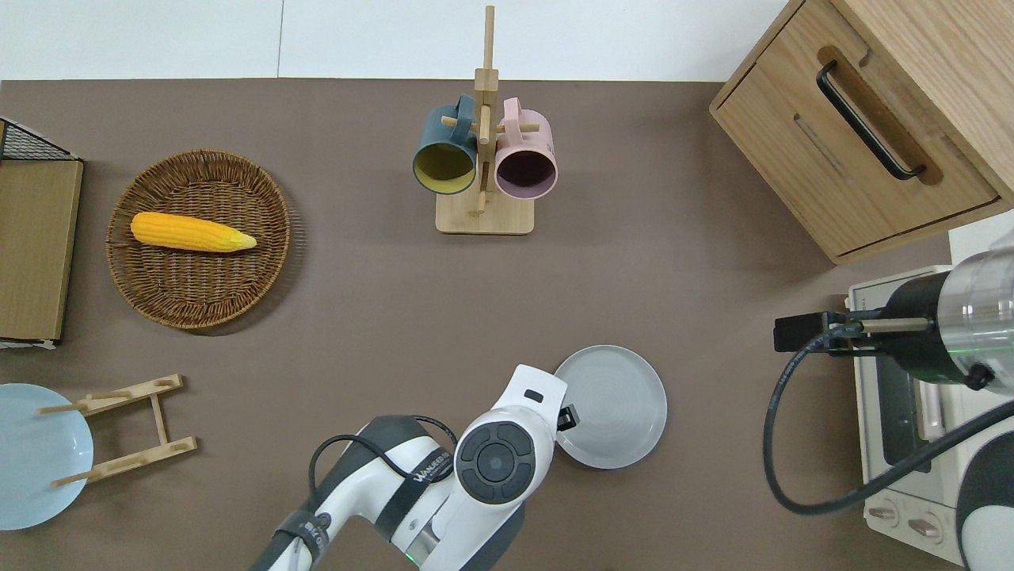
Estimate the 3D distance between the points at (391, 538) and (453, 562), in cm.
6.5
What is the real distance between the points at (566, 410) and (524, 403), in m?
0.118
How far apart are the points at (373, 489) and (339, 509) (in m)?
0.036
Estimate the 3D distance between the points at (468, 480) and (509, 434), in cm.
5.2
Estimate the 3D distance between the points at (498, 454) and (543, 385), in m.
0.165
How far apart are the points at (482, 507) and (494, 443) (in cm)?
5.2
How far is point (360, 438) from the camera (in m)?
0.520
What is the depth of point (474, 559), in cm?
48.8
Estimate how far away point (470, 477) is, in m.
0.463
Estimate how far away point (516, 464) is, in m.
0.466
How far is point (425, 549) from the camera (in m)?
0.491
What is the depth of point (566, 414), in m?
0.707
